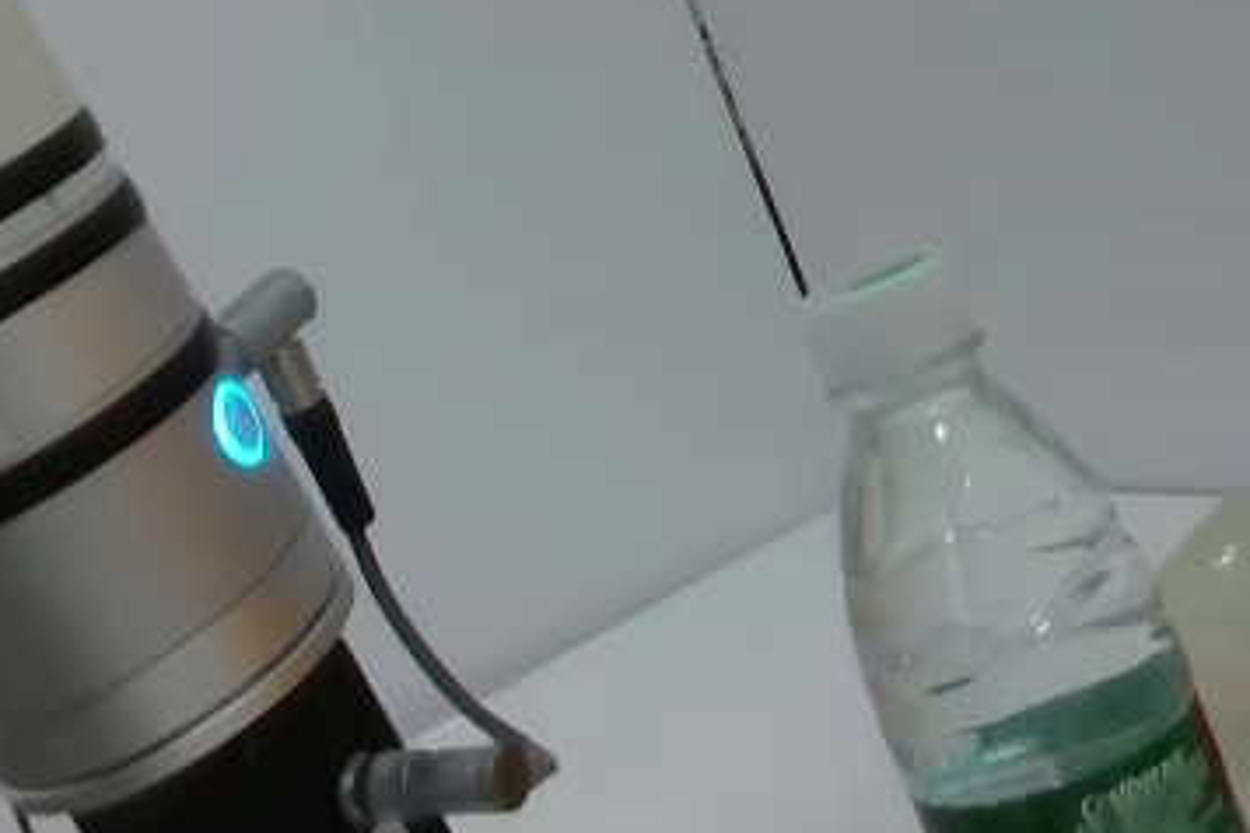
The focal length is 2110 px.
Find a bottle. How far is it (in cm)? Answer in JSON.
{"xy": [1017, 645], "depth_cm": 39.1}
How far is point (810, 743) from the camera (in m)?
0.70
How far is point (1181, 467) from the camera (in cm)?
81.2
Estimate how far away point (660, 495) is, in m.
0.96
